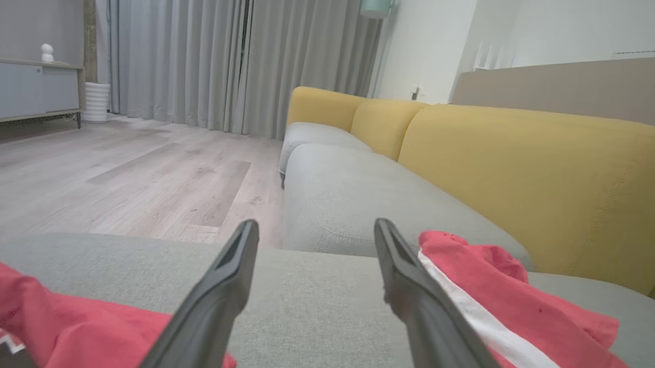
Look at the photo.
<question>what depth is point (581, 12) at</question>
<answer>1.37 m.</answer>
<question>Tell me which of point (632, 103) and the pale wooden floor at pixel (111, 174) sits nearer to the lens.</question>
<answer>Point (632, 103).</answer>
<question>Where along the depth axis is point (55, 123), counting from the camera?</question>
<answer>2.32 m.</answer>
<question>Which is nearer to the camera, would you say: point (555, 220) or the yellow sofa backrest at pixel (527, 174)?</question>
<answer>Point (555, 220).</answer>
